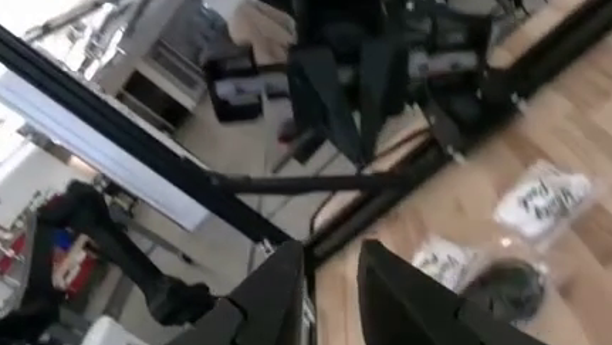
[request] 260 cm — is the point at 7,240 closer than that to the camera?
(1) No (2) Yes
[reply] (1)
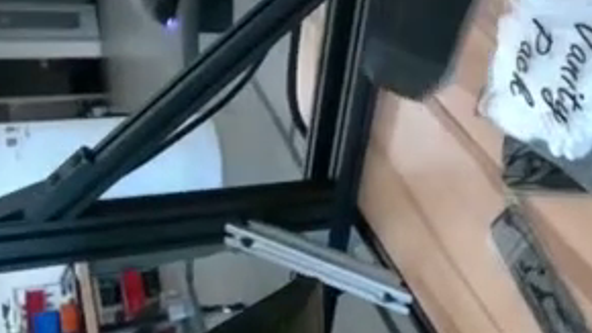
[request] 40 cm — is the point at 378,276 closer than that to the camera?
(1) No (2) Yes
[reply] (1)
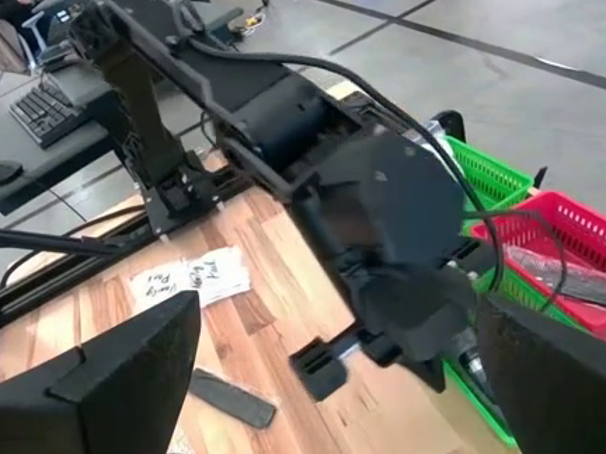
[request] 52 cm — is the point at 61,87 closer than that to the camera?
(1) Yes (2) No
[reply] (2)
